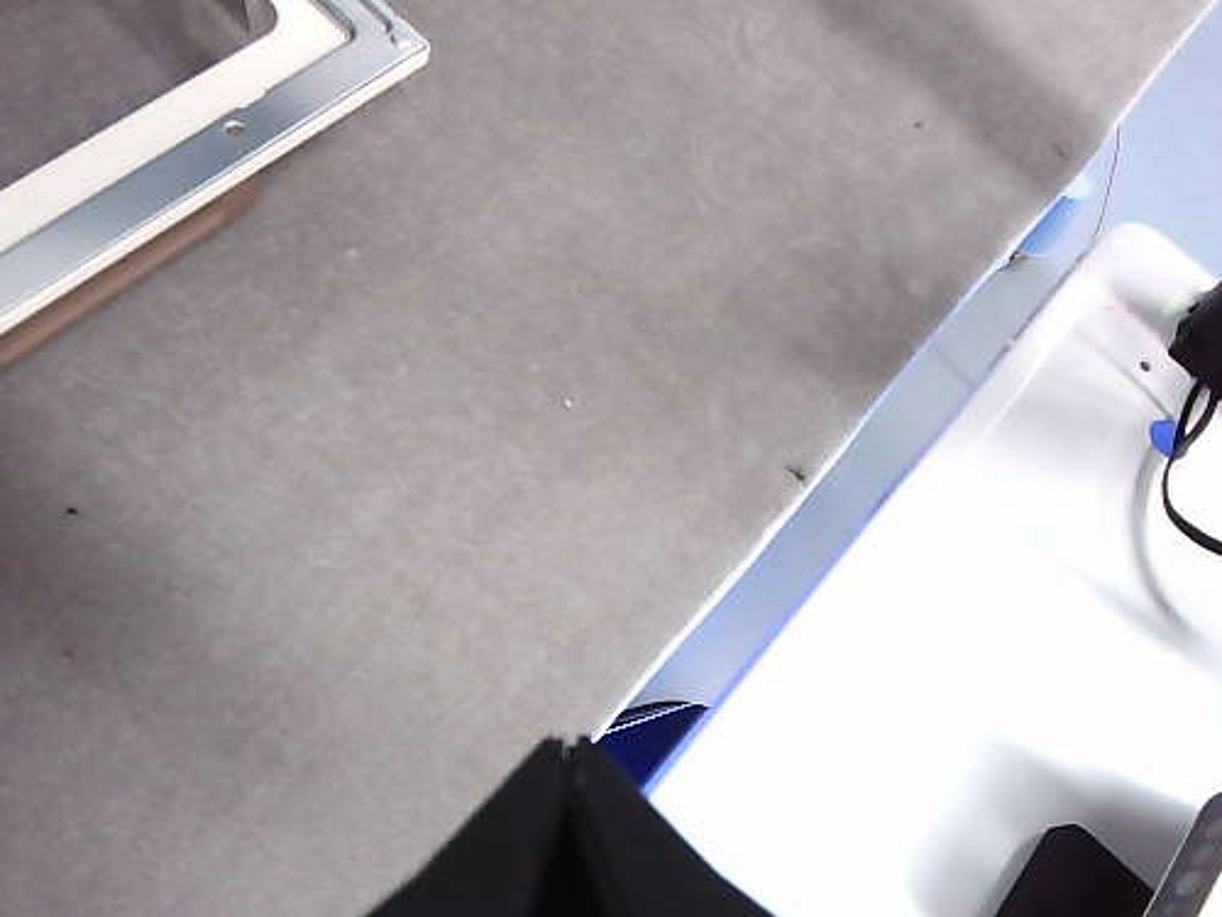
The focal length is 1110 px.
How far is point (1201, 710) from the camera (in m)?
0.46
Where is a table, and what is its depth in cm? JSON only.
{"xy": [380, 451], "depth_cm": 41.5}
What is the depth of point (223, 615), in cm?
38.0
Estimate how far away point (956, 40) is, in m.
0.57
